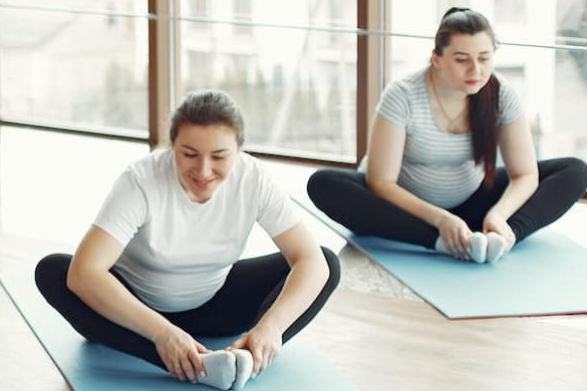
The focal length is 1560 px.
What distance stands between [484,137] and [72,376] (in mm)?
1819

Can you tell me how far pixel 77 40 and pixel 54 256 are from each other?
4664 millimetres

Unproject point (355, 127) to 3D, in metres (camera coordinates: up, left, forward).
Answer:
(0.29, -0.27, 6.71)

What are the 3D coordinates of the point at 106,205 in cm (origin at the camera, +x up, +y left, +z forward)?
(-2, 40, 336)

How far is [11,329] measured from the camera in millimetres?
3969

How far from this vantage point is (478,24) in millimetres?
4542

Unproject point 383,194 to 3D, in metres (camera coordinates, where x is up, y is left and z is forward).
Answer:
(0.00, -0.28, 4.85)

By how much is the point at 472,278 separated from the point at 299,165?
242 cm

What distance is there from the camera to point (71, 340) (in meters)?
3.72

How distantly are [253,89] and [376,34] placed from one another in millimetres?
970

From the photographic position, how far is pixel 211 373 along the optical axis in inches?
129

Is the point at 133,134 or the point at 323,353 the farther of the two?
the point at 133,134

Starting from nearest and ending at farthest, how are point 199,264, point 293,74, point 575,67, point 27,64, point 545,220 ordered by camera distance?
point 199,264, point 545,220, point 575,67, point 293,74, point 27,64

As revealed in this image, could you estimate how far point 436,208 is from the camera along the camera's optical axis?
4751 mm

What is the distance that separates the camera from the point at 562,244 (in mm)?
4947

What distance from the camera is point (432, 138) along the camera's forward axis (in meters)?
4.80

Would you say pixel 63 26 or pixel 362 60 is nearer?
pixel 362 60

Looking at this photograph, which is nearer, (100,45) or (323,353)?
(323,353)

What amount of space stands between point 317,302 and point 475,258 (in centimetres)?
116

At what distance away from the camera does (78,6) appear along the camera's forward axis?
312 inches

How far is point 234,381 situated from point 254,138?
4.04m

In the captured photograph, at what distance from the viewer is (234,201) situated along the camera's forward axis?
3.51 metres

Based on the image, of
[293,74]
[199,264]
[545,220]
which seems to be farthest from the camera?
[293,74]
